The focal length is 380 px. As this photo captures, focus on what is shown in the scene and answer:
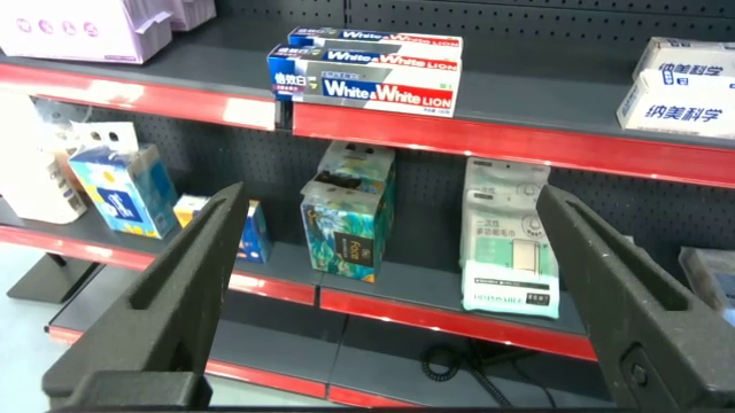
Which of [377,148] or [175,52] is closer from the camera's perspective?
[175,52]

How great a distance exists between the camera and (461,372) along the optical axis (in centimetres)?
96.6

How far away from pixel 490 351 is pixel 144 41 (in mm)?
1007

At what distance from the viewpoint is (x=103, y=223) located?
837mm

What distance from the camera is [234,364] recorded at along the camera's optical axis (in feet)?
3.127

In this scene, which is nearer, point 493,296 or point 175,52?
point 175,52

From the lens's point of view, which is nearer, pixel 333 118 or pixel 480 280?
pixel 333 118

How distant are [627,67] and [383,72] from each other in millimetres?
393

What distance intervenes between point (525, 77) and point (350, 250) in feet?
1.288

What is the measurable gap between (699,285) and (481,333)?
0.445m

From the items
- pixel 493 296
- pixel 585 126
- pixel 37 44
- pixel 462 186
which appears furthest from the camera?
pixel 462 186

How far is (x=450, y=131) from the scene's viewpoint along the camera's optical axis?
444mm

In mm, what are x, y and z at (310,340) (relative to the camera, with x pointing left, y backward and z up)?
(158, -1012, -344)

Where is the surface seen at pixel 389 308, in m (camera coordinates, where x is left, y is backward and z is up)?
(-0.038, -0.704, -0.179)

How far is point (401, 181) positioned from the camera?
0.884 metres

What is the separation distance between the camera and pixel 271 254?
78.1cm

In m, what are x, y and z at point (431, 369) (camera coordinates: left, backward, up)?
(-0.158, -0.964, -0.405)

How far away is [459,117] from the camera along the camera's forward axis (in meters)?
0.438

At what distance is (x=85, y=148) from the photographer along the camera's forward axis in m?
0.723

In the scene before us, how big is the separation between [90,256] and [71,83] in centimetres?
44.0

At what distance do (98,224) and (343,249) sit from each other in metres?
0.585

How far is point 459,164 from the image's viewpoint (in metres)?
0.827

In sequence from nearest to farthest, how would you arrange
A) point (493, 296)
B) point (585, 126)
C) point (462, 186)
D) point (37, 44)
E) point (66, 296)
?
1. point (585, 126)
2. point (37, 44)
3. point (493, 296)
4. point (462, 186)
5. point (66, 296)
